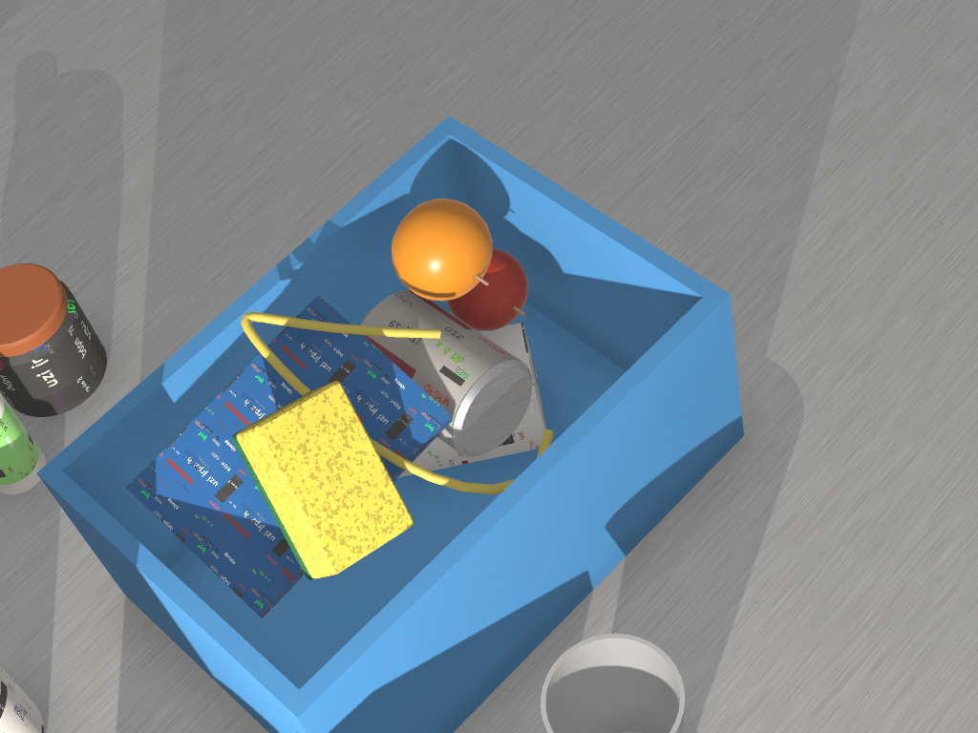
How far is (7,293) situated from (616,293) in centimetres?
46.3

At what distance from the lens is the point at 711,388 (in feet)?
3.911

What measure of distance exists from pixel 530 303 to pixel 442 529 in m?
0.201

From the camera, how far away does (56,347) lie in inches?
52.45

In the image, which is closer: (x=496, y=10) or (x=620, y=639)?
(x=620, y=639)

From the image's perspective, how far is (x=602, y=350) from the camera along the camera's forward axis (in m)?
1.326

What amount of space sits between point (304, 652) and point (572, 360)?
0.296m

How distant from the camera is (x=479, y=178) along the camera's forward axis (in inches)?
50.08

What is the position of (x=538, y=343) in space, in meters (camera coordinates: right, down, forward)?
(0.037, -0.018, 1.348)

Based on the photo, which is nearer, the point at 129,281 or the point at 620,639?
the point at 620,639

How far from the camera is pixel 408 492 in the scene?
50.87 inches

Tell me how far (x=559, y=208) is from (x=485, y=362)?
122 mm

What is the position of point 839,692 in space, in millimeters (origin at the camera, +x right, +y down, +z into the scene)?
(226, 211, 1153)

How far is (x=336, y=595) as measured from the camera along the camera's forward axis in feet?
4.113

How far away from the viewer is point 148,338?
1419mm

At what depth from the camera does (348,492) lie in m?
1.092

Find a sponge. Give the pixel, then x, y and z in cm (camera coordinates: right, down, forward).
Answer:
[323,481], at (-10.1, 7.0, 108.5)

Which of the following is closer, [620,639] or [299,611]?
[620,639]
